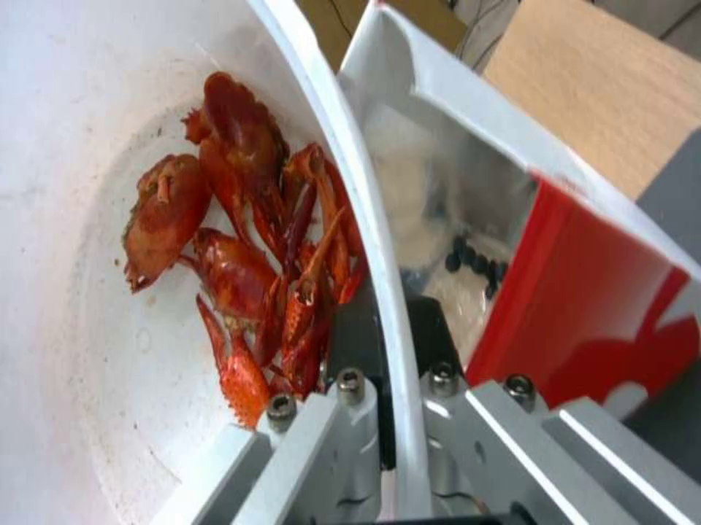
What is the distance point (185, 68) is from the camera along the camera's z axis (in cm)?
16.8

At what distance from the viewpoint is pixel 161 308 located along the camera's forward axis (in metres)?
0.203

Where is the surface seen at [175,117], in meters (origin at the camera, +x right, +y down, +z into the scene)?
(-0.090, -0.056, 0.182)

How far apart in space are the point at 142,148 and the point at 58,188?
48 mm

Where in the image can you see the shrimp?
(248,249)

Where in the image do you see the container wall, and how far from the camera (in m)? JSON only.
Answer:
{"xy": [66, 181], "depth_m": 0.189}

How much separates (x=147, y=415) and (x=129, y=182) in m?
0.102

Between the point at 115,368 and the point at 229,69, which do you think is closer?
the point at 229,69

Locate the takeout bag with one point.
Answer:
(584, 305)

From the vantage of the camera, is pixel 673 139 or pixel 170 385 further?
pixel 673 139

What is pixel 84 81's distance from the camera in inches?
6.72

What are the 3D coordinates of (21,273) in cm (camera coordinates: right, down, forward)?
(-17.7, 0.4, 18.9)

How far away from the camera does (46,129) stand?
17.5cm

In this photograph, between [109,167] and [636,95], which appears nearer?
[109,167]

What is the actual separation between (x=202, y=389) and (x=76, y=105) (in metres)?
0.128

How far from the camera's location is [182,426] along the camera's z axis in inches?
8.06

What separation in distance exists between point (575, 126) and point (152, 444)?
506 millimetres

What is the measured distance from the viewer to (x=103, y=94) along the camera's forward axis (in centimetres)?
17.5

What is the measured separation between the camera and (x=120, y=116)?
0.596 feet

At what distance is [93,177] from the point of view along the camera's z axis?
7.58 inches
